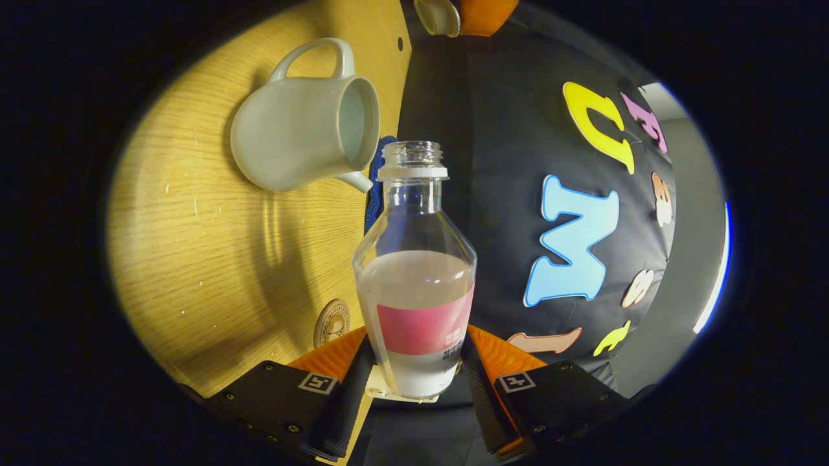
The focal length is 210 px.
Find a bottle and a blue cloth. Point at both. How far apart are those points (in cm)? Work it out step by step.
Bottle: pixel (416, 259), depth ≈ 7.8 cm
Blue cloth: pixel (375, 193), depth ≈ 30.2 cm
Difference in the image plane ≈ 10.7 cm
Depth difference = 30.2 - 7.8 = 22.4 cm
Straight-line distance = √(difference in the image plane² + depth difference²) = √(10.7² + 22.4²) = 24.8 cm
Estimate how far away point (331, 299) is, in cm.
23.0
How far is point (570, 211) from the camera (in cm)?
39.2
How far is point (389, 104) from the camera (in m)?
0.34
